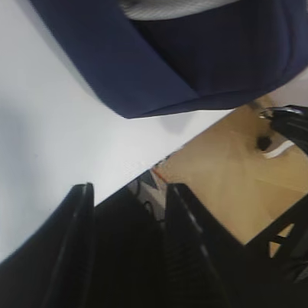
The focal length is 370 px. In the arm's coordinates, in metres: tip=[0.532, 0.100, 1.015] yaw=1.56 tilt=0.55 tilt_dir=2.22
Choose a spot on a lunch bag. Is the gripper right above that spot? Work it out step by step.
Lunch bag: pixel (184, 56)
Where the gripper would land: (12, 138)
Error right in the image ≈ 0.083 m
Error up in the image ≈ 0.063 m
Image right, in the arm's axes = (cos(yaw), sin(yaw)) = (cos(1.56), sin(1.56)) = (0.011, 1.000)
Image up, in the arm's axes = (-sin(yaw), cos(yaw)) = (-1.000, 0.011)
Move = error right * image right + error up * image up = 0.083 * (0.011, 1.000) + 0.063 * (-1.000, 0.011) = (-0.062, 0.084) m
New position = tip + move = (0.532, 0.100) + (-0.062, 0.084) = (0.470, 0.184) m
Length of the move = sqrt((-0.062)^2 + 0.084^2) = 0.104 m
Lined up (within 0.02 m)? 0.104 >= 0.02, so no
